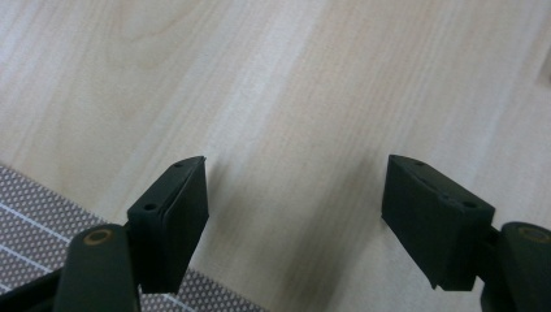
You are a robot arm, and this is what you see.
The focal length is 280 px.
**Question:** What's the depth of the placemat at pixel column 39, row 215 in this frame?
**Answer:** ~11.0 cm.

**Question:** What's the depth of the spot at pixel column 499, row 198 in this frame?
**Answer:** ~10.5 cm.

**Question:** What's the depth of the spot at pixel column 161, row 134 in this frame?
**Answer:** ~11.3 cm.

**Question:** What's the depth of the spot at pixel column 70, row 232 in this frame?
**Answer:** ~10.9 cm.

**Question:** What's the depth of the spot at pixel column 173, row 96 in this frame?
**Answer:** ~11.4 cm.

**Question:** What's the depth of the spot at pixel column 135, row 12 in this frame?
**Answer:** ~11.9 cm.

